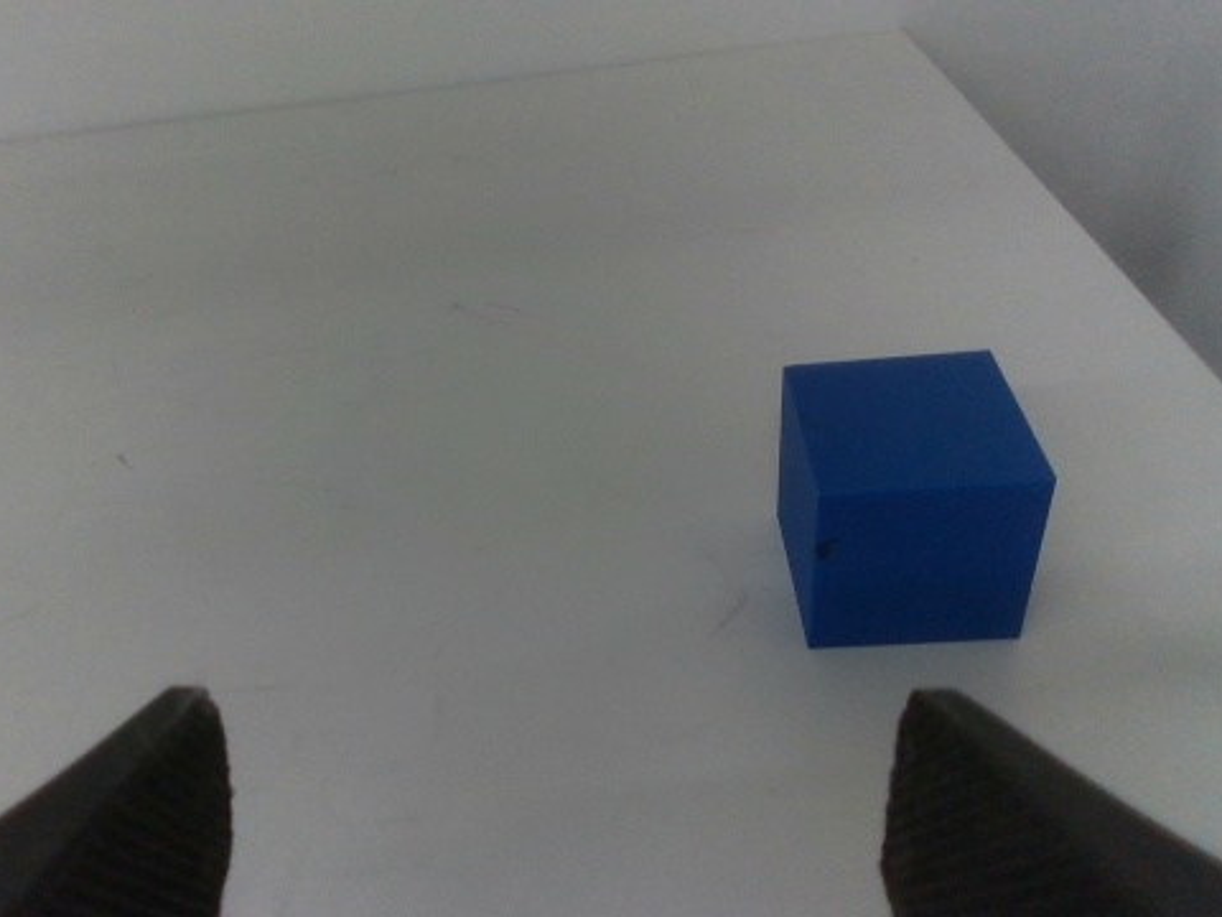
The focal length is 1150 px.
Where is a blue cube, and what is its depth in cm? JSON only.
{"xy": [915, 487], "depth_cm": 25.5}
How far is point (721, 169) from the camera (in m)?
0.498
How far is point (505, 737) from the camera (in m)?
0.278
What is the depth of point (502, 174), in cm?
51.8
